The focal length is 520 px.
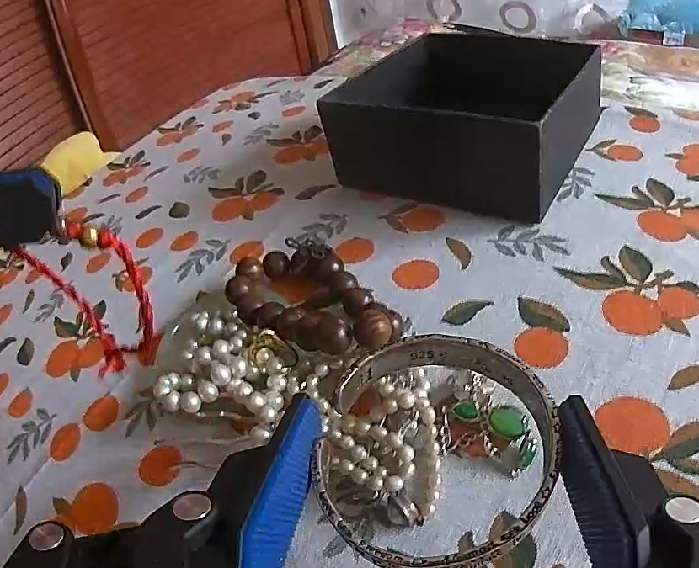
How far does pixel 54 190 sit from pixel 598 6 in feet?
7.032

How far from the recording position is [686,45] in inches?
54.93

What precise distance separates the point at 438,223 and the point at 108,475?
19.9 cm

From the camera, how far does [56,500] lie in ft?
0.613

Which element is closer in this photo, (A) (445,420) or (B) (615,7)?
(A) (445,420)

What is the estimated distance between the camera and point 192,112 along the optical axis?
495 mm

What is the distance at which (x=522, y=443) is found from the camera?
0.522 feet

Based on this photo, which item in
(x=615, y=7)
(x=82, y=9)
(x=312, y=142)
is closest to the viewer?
(x=312, y=142)

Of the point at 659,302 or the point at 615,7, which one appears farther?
the point at 615,7

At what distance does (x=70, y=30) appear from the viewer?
30.97 inches

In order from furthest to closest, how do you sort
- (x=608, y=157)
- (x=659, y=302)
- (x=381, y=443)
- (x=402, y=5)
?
(x=402, y=5) > (x=608, y=157) > (x=659, y=302) > (x=381, y=443)

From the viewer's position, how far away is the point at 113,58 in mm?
894

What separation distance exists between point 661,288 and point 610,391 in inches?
2.41

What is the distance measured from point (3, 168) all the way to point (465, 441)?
956 mm

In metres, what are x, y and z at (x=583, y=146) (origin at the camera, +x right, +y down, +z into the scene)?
(0.141, -0.085, 0.287)

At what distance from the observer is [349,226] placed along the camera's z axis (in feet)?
0.910

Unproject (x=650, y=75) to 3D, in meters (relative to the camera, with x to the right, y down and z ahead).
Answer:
(0.713, -0.517, 1.032)

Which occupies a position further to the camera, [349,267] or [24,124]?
[24,124]

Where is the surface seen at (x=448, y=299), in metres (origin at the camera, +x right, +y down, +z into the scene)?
(0.042, 0.007, 0.221)

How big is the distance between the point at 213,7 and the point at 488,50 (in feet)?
3.307

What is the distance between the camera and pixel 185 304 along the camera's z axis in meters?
0.262

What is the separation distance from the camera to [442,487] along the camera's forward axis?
158mm

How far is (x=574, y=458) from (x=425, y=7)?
2.325 metres
